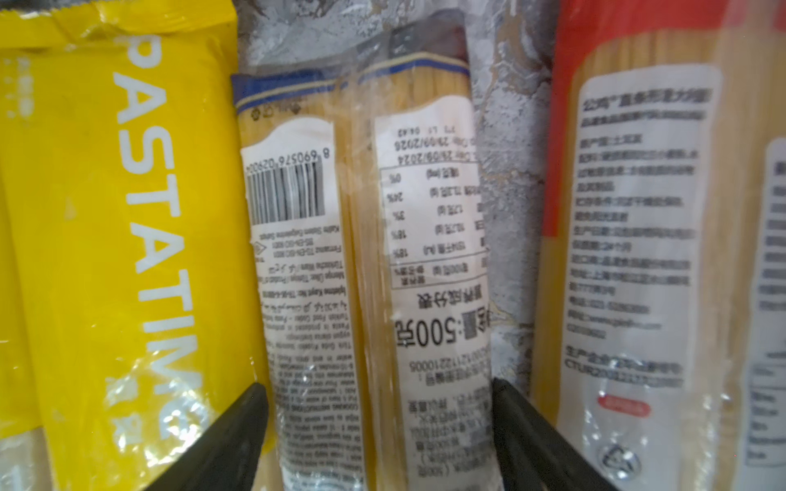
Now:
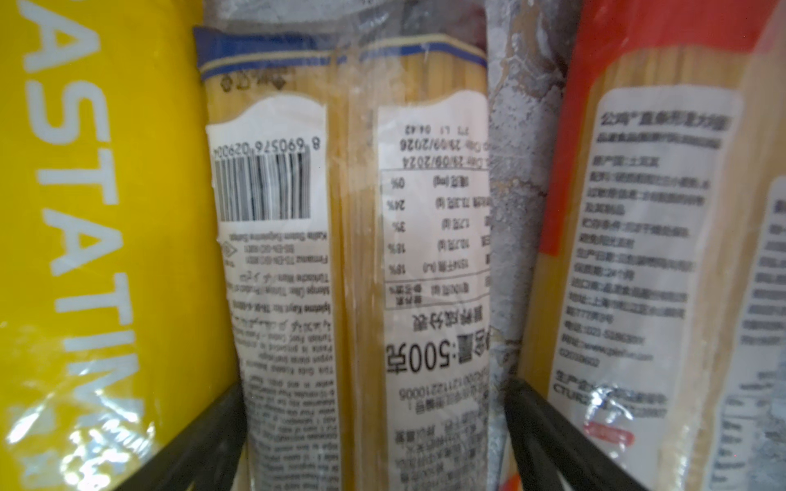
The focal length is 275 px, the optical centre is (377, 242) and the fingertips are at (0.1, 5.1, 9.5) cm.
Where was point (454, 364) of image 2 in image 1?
[460, 340]
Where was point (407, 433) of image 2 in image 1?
[419, 403]
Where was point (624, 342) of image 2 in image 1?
[629, 312]
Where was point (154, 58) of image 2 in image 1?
[204, 103]
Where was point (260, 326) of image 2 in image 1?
[287, 310]
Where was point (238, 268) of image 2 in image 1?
[268, 262]
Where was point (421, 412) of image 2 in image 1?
[431, 384]
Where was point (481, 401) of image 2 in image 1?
[489, 376]
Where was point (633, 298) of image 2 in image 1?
[633, 269]
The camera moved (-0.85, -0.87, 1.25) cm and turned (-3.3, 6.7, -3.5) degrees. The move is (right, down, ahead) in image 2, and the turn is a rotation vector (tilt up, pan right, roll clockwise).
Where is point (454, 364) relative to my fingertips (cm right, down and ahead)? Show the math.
Match in image 1: (460, 340)
Lens distortion: small
With the camera's turn undone = (460, 340) rotated by (3.3, -6.7, 3.5) degrees = (419, 324)
Shift in y = 324 − 364 = -40 px
Pixels from centre = 324 − 242 = 82 px
Depth = (focal length × move down − pixels from centre × move ahead) ÷ shift = (275 × (-0.87) − 82 × 1.25) ÷ (-40) = (-239.25 − 102.5) ÷ (-40) = -341.75 ÷ (-40) = 8.5 cm
Right of the camera ≈ 2.4 cm
Down from the camera ≈ 3.6 cm
From the fingertips = (right, down, depth) − fingertips = (2.4, 3.6, 8.5) − (0.1, 5.1, 9.5) = (2.3, -1.5, -1.0) cm
If I closed now, would that point be between the fingertips? no
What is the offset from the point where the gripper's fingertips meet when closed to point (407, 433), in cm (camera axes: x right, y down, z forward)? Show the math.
Match in image 1: (419, 403)
Lens distortion: small
With the camera's turn undone = (419, 403) rotated by (3.3, -6.7, 3.5) degrees = (377, 382)
Shift in y = 382 − 433 = -51 px
Pixels from centre = 382 − 242 = 140 px
Depth = (focal length × move down − pixels from centre × move ahead) ÷ shift = (275 × (-0.87) − 140 × 1.25) ÷ (-51) = (-239.25 − 175) ÷ (-51) = -414.25 ÷ (-51) = 8.1 cm
Right of the camera ≈ 0.9 cm
Down from the camera ≈ 5.3 cm
From the fingertips = (right, down, depth) − fingertips = (0.9, 5.3, 8.1) − (0.1, 5.1, 9.5) = (0.8, 0.2, -1.4) cm
If I closed now, would that point be between the fingertips? yes
